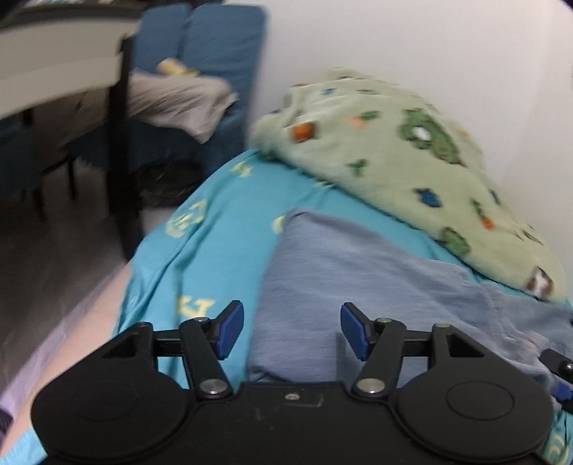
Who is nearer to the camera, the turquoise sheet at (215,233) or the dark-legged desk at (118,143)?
The turquoise sheet.
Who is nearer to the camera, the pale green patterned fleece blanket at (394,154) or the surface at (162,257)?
The surface at (162,257).
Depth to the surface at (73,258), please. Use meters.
Its depth is about 0.646 m.
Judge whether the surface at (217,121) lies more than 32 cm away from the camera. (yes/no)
Yes
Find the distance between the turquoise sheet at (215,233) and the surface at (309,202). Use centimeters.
Looks like 17.8 cm.
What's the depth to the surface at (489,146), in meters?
The surface at (489,146) sits about 0.880 m away.
